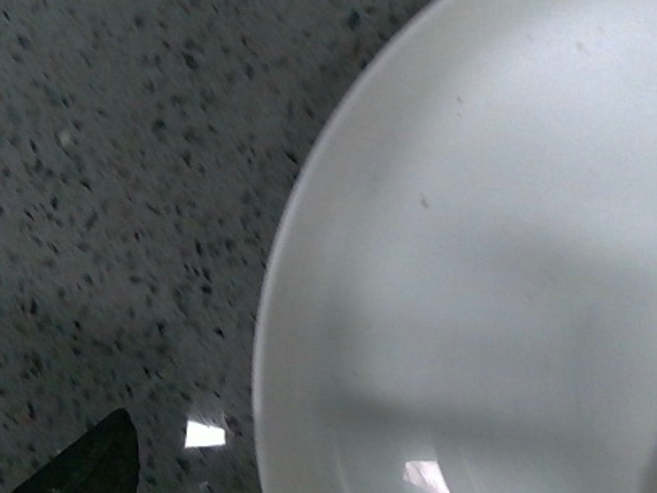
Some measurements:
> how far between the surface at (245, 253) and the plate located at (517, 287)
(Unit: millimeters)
58 mm.
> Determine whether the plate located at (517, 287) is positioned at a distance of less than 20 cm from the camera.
Yes.
